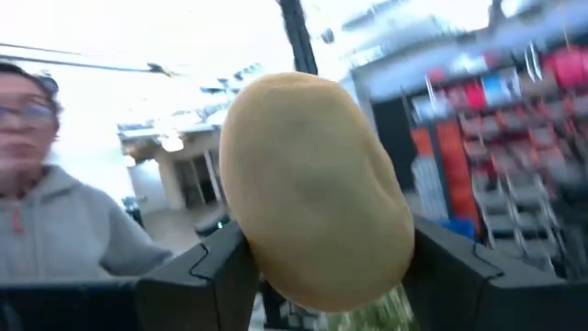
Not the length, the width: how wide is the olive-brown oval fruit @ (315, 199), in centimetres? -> 4.6 centimetres
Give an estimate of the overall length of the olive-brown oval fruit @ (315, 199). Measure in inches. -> 2.6 inches
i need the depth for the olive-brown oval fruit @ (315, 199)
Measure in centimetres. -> 7.6 centimetres
